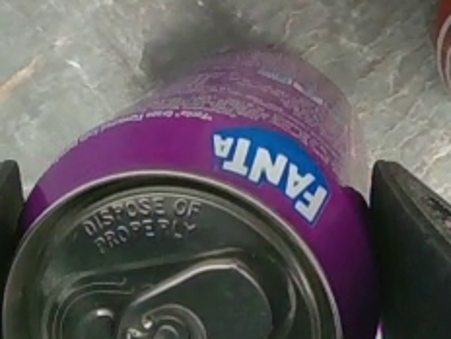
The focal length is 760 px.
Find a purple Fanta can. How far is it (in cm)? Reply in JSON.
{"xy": [191, 316], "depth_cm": 11.5}
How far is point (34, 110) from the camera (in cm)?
23.7
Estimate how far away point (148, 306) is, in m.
0.115
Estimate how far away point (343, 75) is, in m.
0.226
